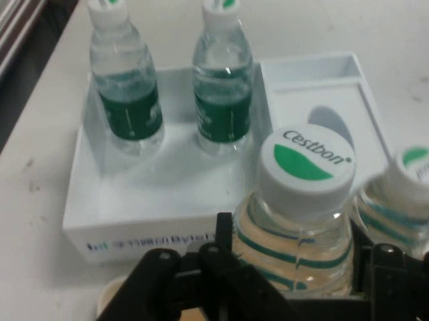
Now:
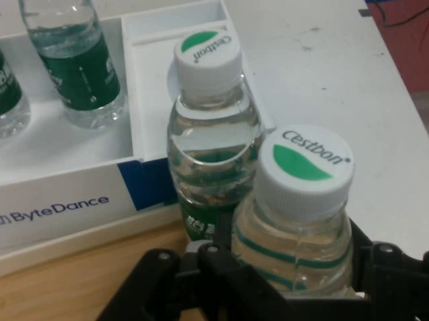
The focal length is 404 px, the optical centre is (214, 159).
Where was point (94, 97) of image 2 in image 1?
[232, 135]
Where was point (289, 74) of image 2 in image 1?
[400, 123]
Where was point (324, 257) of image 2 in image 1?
moved
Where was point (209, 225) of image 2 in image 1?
hidden
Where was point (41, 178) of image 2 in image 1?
[210, 217]
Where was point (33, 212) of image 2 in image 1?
[190, 240]
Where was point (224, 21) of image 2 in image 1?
[357, 77]
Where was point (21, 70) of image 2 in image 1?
[159, 97]
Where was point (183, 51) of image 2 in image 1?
[405, 166]
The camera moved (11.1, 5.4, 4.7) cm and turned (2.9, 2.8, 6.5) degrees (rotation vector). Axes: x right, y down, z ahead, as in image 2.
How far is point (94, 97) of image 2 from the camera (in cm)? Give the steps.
Match in image 1: (232, 135)
Lens distortion: small
Corrected for the turn = (232, 135) rotated by (-2.9, -2.8, -6.5) degrees = (211, 155)
Disparity in x = 211 - 94 = 117 px
Pixels from centre = 211 - 214 = -3 px
Depth = (focal length * move right - pixels from centre * move ahead) / disparity = (404 * 11.1 - (-3) * 4.7) / 117 = (4484.4 - (-14.1)) / 117 = 4498.5 / 117 = 38.4 cm
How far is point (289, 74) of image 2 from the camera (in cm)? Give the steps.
Match in image 1: (400, 123)
Lens distortion: small
Corrected for the turn = (400, 123) rotated by (-2.9, -2.8, -6.5) degrees = (372, 125)
Disparity in x = 372 - 289 = 83 px
Pixels from centre = 372 - 214 = 158 px
Depth = (focal length * move right - pixels from centre * move ahead) / disparity = (404 * 11.1 - 158 * 4.7) / 83 = (4484.4 - 742.6) / 83 = 3741.8 / 83 = 45.1 cm
